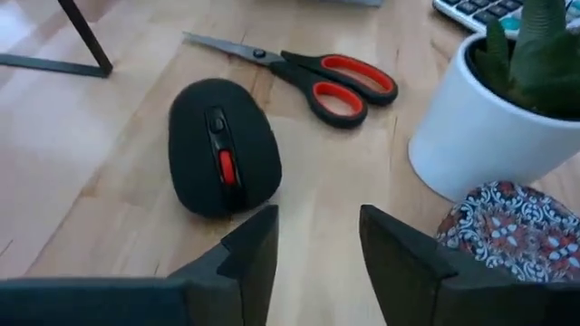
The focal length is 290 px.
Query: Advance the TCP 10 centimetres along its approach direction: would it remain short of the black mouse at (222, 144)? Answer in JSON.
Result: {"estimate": false}
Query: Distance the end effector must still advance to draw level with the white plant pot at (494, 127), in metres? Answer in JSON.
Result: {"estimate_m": 0.038}
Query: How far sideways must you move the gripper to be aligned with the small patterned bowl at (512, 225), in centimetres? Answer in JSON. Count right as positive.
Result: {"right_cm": 8.9}
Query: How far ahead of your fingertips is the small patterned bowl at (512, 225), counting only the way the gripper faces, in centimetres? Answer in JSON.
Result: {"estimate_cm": 1.7}
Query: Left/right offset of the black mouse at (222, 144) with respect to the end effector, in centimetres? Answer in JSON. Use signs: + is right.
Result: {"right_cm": -4.8}
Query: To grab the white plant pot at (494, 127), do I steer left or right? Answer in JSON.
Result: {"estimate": "right"}
